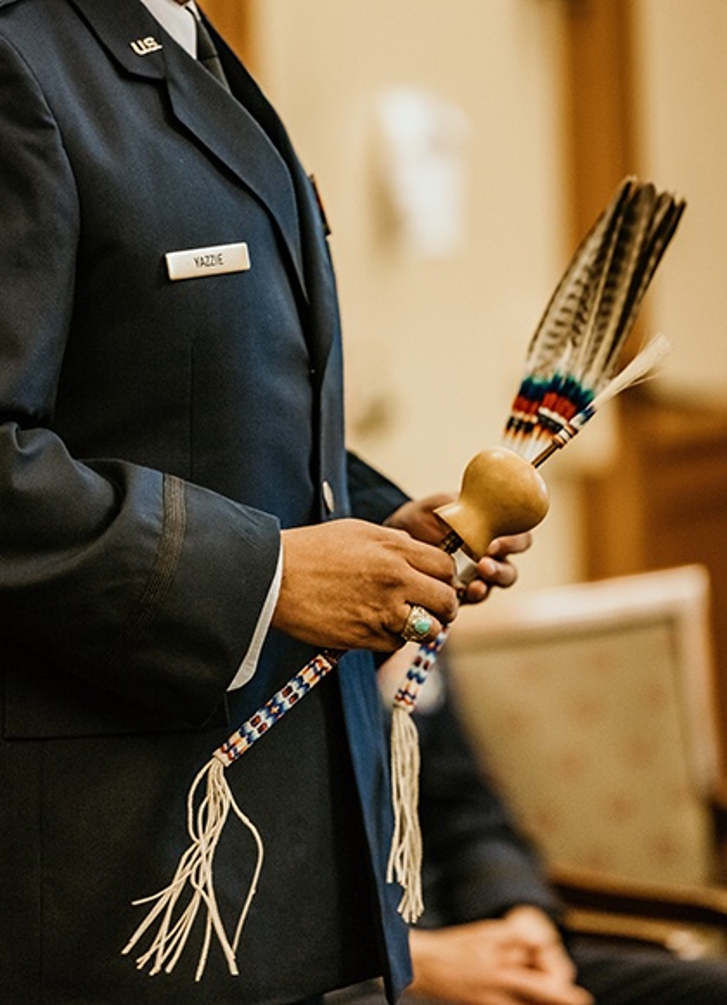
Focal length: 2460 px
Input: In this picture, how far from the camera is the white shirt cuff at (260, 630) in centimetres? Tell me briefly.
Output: Estimated at 167 cm.
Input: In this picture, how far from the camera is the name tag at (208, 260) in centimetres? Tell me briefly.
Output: Estimated at 172 cm.
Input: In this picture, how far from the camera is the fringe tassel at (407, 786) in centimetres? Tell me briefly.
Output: Estimated at 179 cm.
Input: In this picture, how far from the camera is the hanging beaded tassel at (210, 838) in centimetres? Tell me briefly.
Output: Estimated at 169 cm.
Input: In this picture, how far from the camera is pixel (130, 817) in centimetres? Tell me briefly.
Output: Estimated at 170 cm.
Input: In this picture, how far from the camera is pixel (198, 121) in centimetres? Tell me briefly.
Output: Estimated at 176 cm.
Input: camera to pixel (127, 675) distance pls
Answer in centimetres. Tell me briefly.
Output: Approximately 165 cm.
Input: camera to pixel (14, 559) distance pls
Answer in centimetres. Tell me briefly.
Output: I'd estimate 162 cm.
